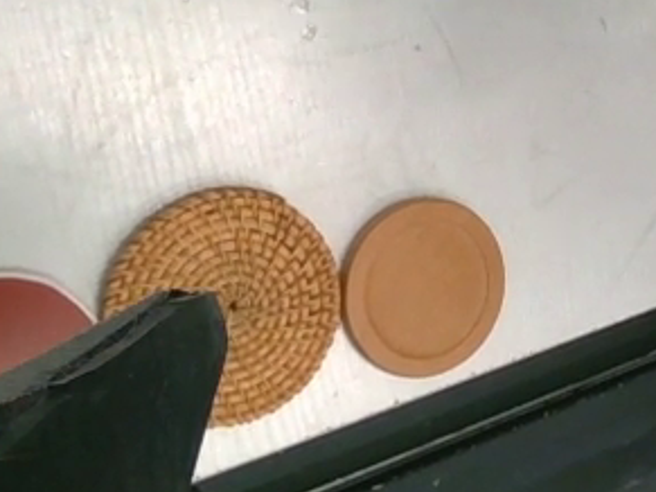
### is the point at (95, 208) further away than 250 mm from cam
Yep

### Tell me how far into the scene the point at (291, 23) sits, measured from the camera.
Roughly 453 mm.

### the depth at the point at (140, 359)?
About 127 mm.

### I'd like the distance from the camera to the point at (226, 454).
About 473 mm.

### How far would I have to move to get from the point at (140, 359) to the point at (95, 208) in a straight line?
roughly 317 mm

### Estimate how far from the lens the point at (73, 62) is.
I'd estimate 421 mm.

### How far is the point at (318, 344) from where the picture was taken?
Depth: 477 mm.

### what is distance of the point at (269, 123) to the camera
Its depth is about 457 mm.

